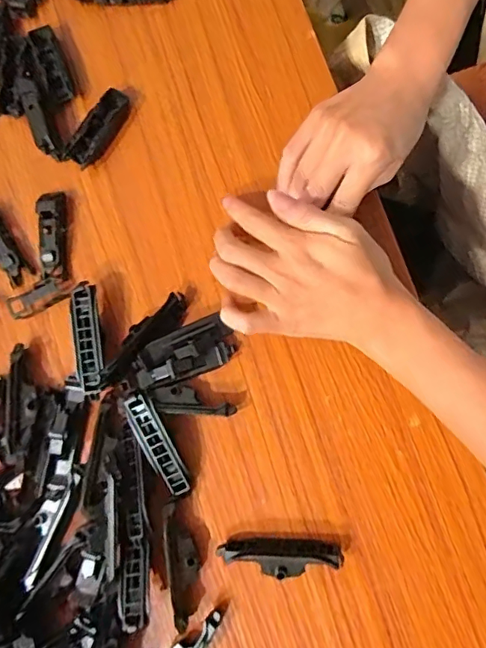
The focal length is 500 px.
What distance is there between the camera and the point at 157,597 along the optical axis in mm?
380

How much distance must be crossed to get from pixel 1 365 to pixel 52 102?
0.20 m

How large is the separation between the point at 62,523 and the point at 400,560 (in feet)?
0.75

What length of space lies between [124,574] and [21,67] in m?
0.38

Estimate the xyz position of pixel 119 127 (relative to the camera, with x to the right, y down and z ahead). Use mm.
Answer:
(-96, -158, 383)

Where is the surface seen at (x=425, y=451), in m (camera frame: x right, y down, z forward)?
(0.129, 0.085, 0.350)

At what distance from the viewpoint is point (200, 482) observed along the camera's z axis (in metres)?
0.37

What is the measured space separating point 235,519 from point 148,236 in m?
0.21

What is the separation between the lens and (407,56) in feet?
0.95

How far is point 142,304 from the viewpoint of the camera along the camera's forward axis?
0.38 meters

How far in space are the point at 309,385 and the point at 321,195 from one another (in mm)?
135

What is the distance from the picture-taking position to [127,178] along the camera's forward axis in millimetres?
386

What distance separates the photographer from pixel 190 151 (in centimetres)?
37.9

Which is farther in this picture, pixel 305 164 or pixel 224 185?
pixel 224 185

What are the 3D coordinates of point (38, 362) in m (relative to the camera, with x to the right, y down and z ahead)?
(-0.148, 0.023, 0.393)

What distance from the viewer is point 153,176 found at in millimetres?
383

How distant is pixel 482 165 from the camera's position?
387mm

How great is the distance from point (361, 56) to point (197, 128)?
0.512 feet

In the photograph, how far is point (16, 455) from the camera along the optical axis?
378mm

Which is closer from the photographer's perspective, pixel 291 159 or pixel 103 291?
pixel 291 159
